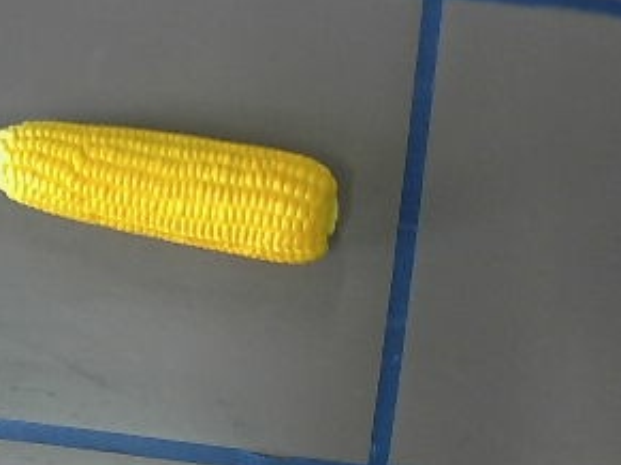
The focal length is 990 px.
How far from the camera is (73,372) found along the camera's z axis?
472mm

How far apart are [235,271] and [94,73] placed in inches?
4.67

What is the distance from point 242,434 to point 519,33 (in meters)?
0.237

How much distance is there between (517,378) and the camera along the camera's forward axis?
484mm

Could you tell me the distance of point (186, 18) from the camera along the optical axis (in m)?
0.485

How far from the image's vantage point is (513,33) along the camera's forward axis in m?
0.494

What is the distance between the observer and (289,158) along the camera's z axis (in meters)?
0.444

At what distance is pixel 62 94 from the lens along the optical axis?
18.90 inches

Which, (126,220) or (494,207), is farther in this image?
(494,207)

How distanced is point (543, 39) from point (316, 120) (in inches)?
4.57

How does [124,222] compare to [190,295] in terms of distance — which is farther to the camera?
[190,295]

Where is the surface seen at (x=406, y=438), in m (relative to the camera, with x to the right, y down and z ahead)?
(0.047, 0.100, 0.479)

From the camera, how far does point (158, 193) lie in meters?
0.434

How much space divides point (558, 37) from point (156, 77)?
19.5 cm

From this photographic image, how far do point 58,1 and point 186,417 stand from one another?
0.697 feet

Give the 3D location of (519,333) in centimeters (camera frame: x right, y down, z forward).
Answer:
(10.1, 5.0, 48.6)

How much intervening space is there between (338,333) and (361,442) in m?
0.054

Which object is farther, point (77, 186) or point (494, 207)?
point (494, 207)

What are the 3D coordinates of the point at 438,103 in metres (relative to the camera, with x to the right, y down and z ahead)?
(0.062, -0.062, 0.490)

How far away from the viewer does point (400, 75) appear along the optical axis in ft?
1.607

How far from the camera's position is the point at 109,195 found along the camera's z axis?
1.428 ft
